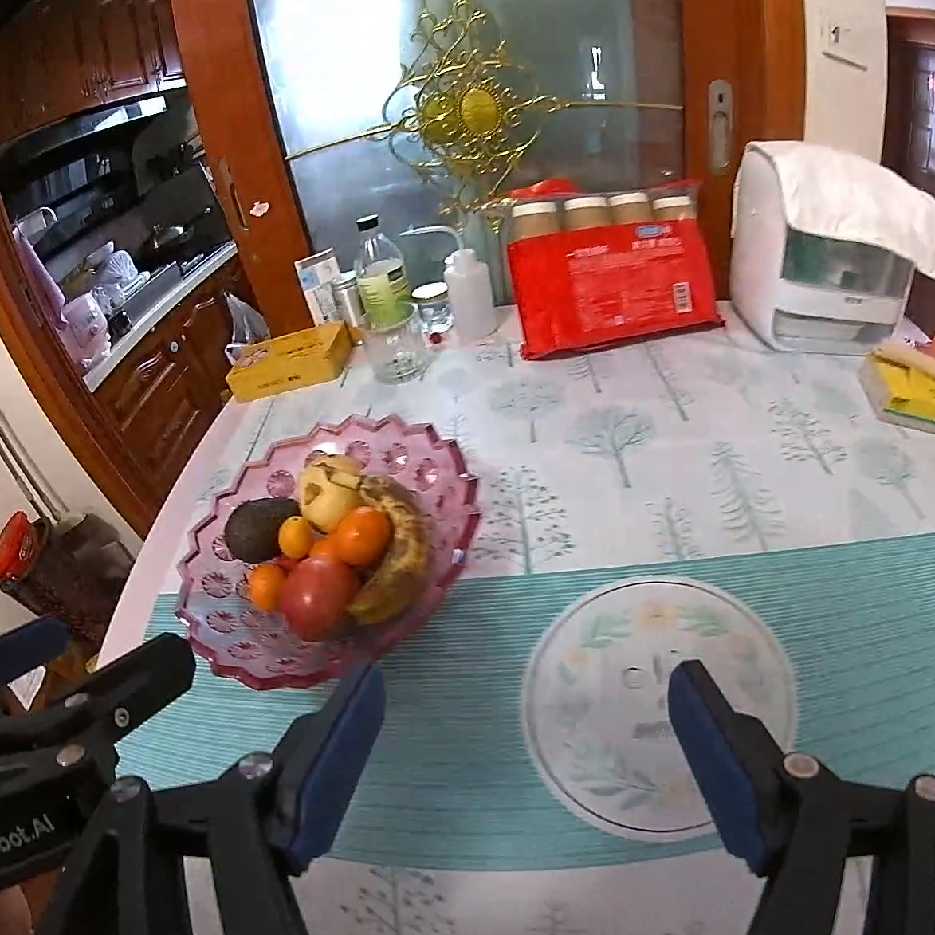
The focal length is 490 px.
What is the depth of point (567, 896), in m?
0.246
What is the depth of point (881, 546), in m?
0.378
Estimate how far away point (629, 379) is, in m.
0.562
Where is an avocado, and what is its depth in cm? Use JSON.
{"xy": [252, 526], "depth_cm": 37.1}
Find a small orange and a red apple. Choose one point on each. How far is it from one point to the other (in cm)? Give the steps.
Small orange: at (363, 537), depth ≈ 35.2 cm
Red apple: at (318, 591), depth ≈ 32.1 cm
Difference across the image ≈ 4.5 cm
Depth difference = 35.2 − 32.1 = 3.1 cm
Distance = √(difference across the image² + depth difference²) = √(4.5² + 3.1²) = 5.5 cm
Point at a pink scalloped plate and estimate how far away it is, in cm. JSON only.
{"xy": [247, 645], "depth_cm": 33.4}
